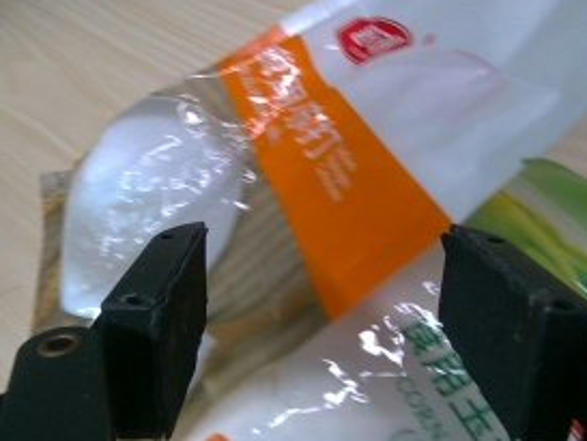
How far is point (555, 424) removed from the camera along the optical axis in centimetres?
7.3

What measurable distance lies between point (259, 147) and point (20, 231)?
132mm

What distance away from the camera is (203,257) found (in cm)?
9.5

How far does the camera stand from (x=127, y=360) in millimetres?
68

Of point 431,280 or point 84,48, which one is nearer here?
point 431,280

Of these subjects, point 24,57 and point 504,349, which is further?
point 24,57

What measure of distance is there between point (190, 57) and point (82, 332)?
20.1 centimetres

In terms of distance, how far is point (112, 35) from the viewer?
260 mm

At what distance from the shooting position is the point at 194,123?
6.91 inches

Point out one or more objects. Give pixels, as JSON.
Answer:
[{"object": "orange bag", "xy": [340, 179]}]

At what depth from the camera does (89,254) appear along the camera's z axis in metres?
0.16

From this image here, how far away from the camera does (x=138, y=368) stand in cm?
6.8

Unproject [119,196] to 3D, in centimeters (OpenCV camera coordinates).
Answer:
(-6.5, -0.9, 17.2)

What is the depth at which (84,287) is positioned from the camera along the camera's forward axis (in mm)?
156

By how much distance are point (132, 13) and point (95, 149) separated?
12.3 centimetres

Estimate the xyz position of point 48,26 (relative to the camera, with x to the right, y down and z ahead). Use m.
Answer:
(-0.149, -0.118, 0.277)

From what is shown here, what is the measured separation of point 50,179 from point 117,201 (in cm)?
7.8

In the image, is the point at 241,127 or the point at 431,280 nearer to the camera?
the point at 431,280
